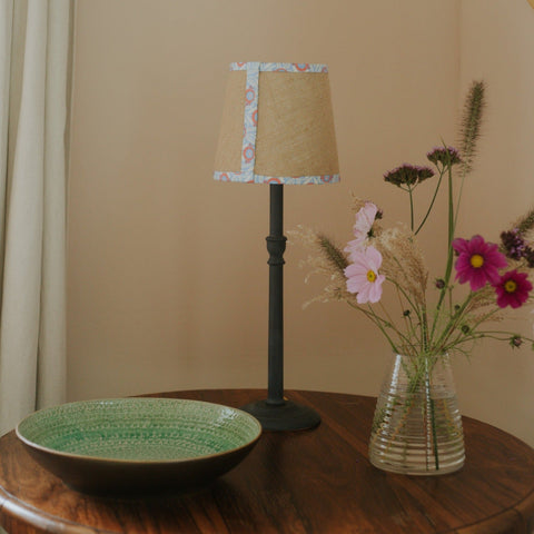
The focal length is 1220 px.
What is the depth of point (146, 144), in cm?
190.9
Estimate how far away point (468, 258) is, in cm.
126.2
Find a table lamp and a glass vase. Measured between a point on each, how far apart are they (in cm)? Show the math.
Table lamp: pixel (277, 156), depth: about 149.4 cm
Glass vase: pixel (417, 418), depth: about 136.3 cm
Offset across the image: about 34.3 cm
Depth offset = 149.4 - 136.3 = 13.1 cm
Straight-line distance = sqrt(offset across the image^2 + depth offset^2) = sqrt(34.3^2 + 13.1^2) = 36.7 cm
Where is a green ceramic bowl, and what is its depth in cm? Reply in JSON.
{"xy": [138, 444], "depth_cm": 142.4}
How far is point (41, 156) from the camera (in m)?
1.71
